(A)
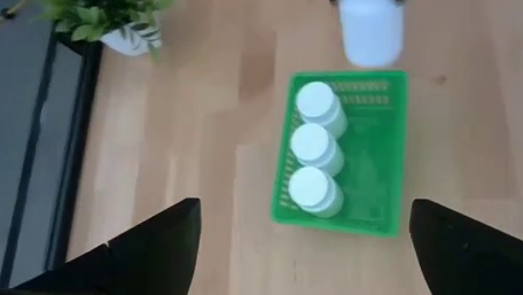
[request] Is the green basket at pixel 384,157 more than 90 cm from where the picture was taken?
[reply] No.
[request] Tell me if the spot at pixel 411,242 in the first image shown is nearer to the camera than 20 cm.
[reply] No.
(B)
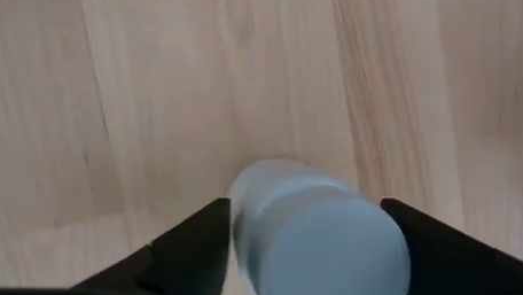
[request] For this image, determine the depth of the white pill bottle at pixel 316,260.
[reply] 8.0 cm.
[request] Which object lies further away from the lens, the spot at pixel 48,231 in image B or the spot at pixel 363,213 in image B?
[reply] The spot at pixel 48,231 in image B.
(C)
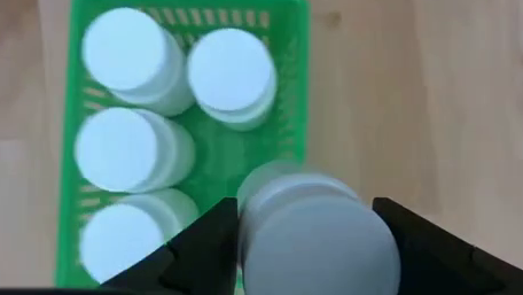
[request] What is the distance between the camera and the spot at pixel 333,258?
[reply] 7.9 cm.
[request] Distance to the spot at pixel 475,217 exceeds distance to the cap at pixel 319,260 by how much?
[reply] 14.6 cm.
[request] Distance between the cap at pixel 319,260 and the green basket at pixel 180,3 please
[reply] 14.3 cm.
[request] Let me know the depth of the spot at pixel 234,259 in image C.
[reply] 9.1 cm.
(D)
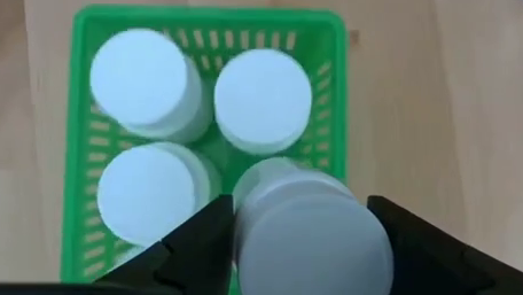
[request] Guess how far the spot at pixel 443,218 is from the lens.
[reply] 20.5 cm.
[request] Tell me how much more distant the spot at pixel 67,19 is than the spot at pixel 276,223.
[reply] 13.4 cm.
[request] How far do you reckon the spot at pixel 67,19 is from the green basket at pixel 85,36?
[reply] 8.0 cm.
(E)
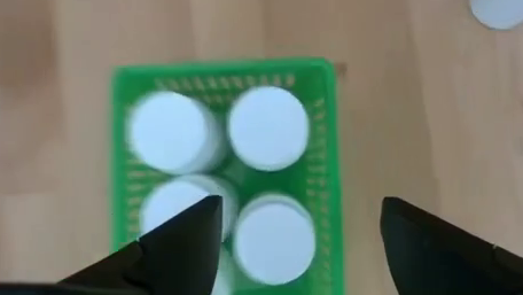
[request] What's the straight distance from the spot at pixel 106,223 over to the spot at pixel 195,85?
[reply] 11.2 cm.
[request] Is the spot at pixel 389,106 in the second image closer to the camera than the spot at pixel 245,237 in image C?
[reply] No.
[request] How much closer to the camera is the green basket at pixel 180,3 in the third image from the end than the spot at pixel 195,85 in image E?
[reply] 2.9 cm.
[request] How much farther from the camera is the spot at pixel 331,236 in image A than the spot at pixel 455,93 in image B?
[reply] 22.1 cm.
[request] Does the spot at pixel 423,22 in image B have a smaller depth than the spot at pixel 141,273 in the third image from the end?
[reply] No.
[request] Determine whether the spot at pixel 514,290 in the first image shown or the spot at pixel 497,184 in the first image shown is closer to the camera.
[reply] The spot at pixel 514,290 in the first image shown.
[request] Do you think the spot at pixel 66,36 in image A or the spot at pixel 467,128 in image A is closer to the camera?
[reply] The spot at pixel 467,128 in image A.
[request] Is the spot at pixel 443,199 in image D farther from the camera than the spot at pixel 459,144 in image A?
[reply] No.
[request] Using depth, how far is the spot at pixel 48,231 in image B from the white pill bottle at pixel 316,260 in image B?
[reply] 10.6 cm.
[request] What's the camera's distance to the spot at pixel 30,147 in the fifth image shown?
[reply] 24.7 cm.
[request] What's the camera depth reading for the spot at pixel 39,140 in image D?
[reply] 20.8 cm.
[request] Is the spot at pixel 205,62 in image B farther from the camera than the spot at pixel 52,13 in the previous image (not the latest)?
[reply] No.
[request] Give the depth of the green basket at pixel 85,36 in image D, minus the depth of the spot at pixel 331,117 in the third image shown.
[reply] -7.8 cm.
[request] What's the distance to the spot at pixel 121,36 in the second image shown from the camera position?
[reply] 13.6 cm.
